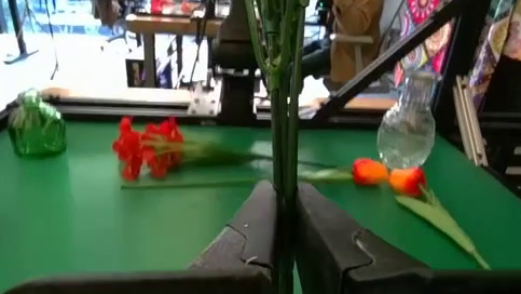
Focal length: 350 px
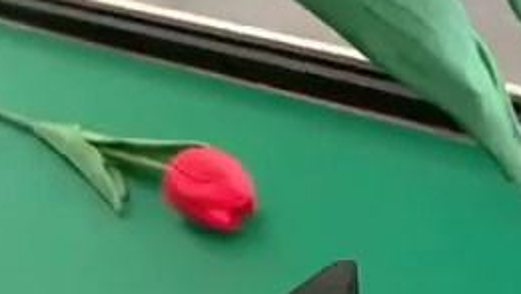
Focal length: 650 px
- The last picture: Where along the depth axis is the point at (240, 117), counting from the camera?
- 38.1 cm
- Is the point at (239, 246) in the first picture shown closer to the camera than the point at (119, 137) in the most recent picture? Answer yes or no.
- yes
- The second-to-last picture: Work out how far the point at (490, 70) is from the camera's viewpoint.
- 240.9 cm
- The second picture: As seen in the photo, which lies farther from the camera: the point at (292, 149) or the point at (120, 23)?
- the point at (120, 23)
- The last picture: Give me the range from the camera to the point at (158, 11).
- 45.9 cm
